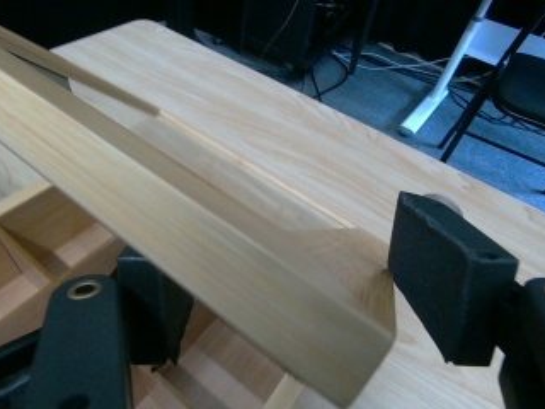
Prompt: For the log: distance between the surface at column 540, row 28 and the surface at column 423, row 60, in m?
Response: About 0.555 m

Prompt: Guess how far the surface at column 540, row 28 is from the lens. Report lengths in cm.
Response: About 145.1 cm

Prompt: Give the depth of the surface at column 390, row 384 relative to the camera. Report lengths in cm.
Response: About 27.8 cm

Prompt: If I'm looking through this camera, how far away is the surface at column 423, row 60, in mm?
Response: About 1942 mm

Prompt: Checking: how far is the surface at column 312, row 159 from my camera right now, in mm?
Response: About 434 mm

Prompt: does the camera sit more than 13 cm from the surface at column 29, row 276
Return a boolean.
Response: True

